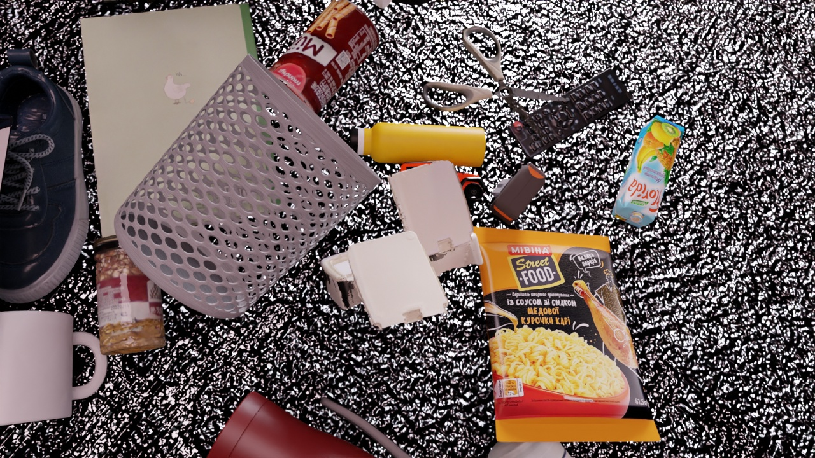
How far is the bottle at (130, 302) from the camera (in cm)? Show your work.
Edges: (113, 235), (122, 354)
Actual size ≈ 11.3 cm
Apparent size = √((122 − 113)² + (354 − 235)²) = 119 px
Focal length ≈ 580 px
Depth = focal length × actual size / apparent size = 580 × 11.3 / 119 = 55.1 cm
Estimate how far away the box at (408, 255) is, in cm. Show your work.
Edges: (452, 163), (338, 305)
Actual size ≈ 16.2 cm
Apparent size = √((452 − 338)² + (305 − 163)²) = 182 px
Depth = focal length × actual size / apparent size = 580 × 16.2 / 182 = 51.6 cm
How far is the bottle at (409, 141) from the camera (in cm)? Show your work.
Edges: (350, 141), (485, 147)
Actual size ≈ 14.6 cm
Apparent size = √((485 − 350)² + (147 − 141)²) = 135 px
Depth = focal length × actual size / apparent size = 580 × 14.6 / 135 = 62.7 cm
